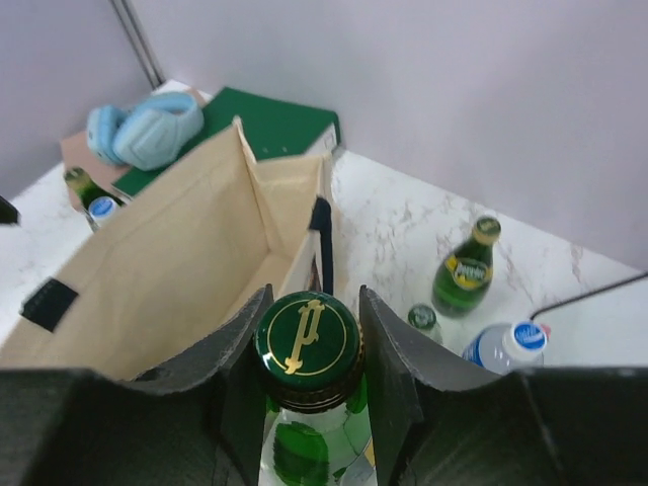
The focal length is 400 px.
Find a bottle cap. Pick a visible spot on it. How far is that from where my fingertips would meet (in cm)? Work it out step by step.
Where the fingertips would meet: at (317, 299), depth ≈ 14.9 cm
Bottle cap: at (309, 348), depth ≈ 10.9 cm
Ahead = object depth - fingertip depth = 10.9 - 14.9 = -4.0 cm
Right of the fingertips ≈ -0.2 cm
Down from the fingertips ≈ 0.8 cm
Distance = sqrt(ahead^2 + right^2 + down^2) = sqrt((-4.0)^2 + (-0.2)^2 + 0.8^2) = 4.1 cm
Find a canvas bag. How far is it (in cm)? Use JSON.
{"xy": [215, 232], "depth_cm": 46.3}
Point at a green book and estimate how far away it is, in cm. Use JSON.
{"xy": [281, 129], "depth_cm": 69.9}
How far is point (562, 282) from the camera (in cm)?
57.4
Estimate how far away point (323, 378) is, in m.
0.104
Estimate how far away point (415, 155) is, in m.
0.665
